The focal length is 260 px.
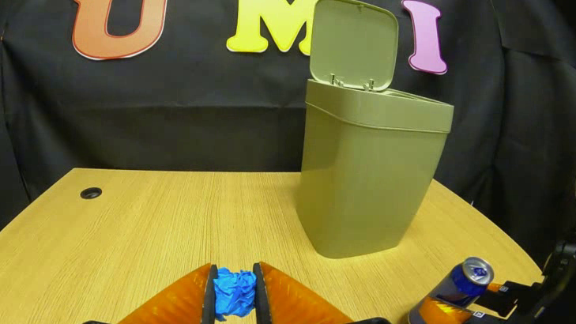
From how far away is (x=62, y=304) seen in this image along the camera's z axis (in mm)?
128

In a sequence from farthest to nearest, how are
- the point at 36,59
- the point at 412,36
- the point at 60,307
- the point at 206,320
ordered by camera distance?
1. the point at 412,36
2. the point at 36,59
3. the point at 60,307
4. the point at 206,320

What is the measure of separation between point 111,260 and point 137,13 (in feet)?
1.92

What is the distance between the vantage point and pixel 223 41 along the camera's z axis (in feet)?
1.69

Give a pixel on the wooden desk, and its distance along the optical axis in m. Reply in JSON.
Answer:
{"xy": [114, 245], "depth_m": 0.237}

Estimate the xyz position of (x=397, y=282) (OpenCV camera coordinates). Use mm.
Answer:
(128, 148, 234)

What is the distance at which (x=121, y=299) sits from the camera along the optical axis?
0.547 ft

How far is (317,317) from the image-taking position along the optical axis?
0.08 m

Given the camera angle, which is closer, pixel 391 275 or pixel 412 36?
pixel 391 275

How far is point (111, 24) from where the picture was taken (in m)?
0.40

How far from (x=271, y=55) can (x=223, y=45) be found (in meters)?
0.12

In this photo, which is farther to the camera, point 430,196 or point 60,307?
point 430,196

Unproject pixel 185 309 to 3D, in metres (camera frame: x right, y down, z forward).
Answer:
(-0.037, 0.067, 0.078)

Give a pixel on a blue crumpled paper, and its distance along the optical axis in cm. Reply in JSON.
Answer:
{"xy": [235, 294], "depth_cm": 10.4}

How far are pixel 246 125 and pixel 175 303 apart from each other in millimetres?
552

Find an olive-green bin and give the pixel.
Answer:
(370, 178)

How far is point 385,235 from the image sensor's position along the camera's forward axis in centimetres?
27.6

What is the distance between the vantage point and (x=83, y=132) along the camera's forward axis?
46.6 centimetres

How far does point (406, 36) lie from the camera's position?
21.80 inches

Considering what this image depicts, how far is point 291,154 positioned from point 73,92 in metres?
0.60
